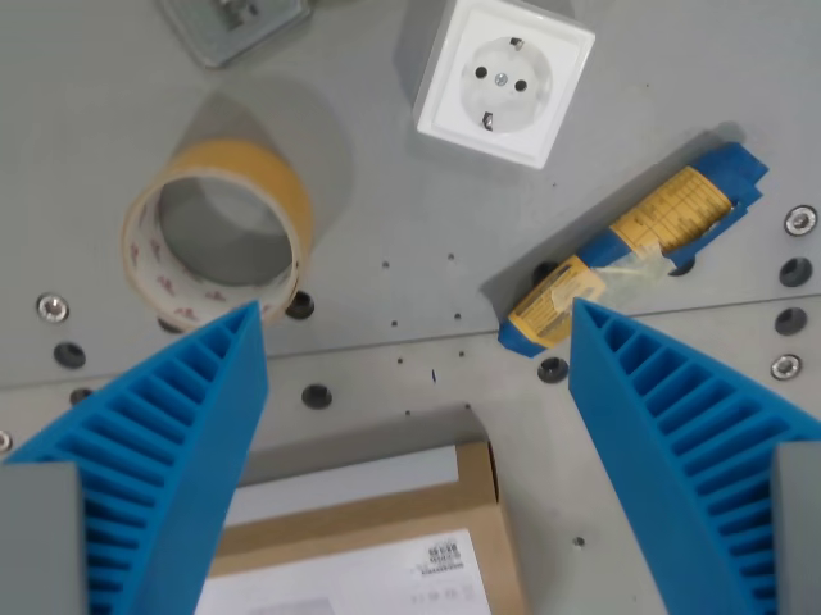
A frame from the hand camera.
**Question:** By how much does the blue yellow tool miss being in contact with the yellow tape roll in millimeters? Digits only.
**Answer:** 108

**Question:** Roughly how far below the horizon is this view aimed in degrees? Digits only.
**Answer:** 64

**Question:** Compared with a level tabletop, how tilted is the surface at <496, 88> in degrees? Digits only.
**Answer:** 3

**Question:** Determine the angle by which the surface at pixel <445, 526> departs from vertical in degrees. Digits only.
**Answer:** 83

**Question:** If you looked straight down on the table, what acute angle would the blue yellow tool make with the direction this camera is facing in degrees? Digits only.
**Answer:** 51

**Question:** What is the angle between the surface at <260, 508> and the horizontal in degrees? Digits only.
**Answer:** 87

